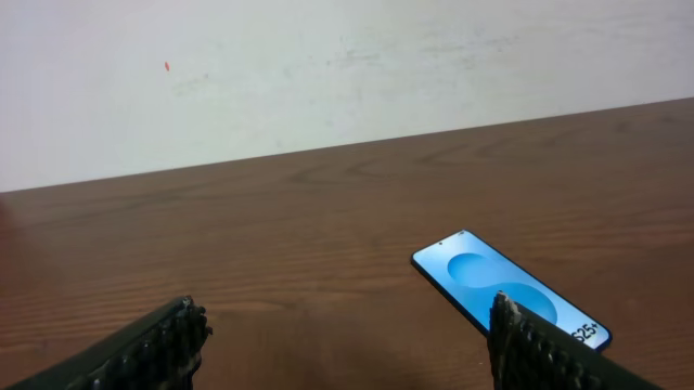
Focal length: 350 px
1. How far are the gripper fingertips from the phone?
The gap is 258 mm.
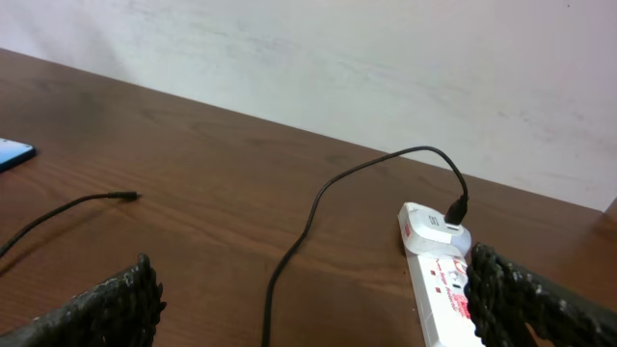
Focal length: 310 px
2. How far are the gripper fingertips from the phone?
The gap is 428 mm.
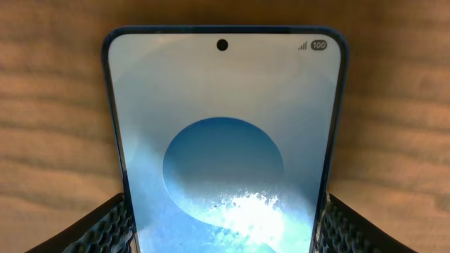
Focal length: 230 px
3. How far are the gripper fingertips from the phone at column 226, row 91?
The gap is 52 mm.
